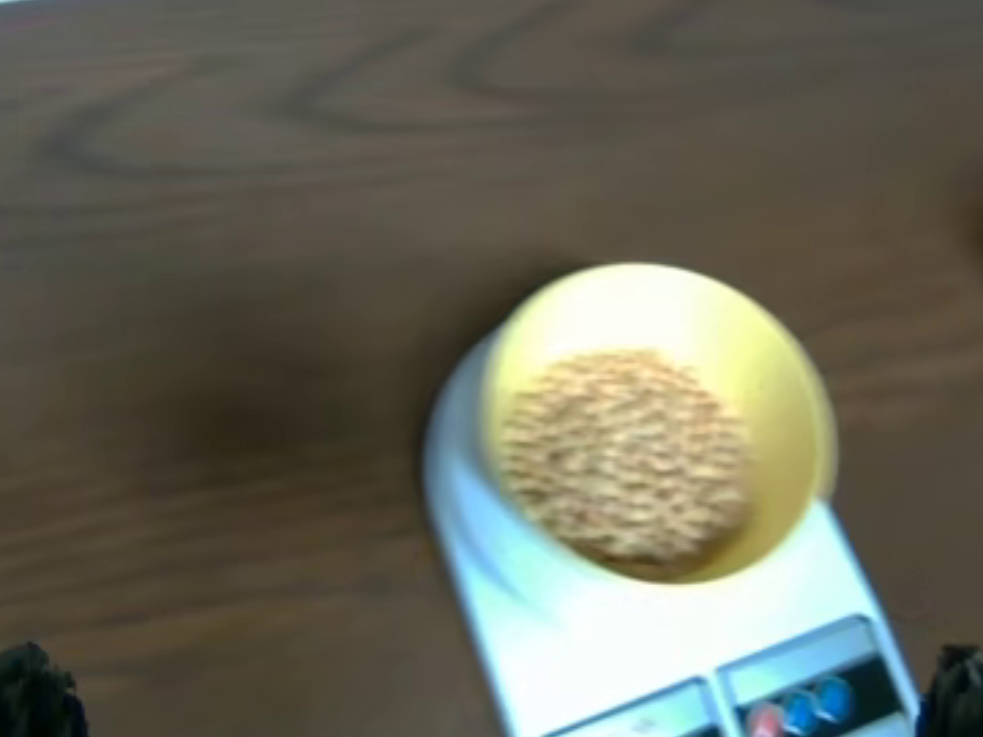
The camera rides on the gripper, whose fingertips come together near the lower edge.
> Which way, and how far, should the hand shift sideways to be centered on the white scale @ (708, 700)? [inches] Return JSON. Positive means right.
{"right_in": 2.9}
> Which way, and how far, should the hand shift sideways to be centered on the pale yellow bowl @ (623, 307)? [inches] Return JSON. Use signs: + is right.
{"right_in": 1.8}
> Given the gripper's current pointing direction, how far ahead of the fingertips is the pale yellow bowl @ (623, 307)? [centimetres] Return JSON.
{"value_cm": 24.6}
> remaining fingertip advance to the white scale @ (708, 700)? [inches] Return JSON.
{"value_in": 6.7}
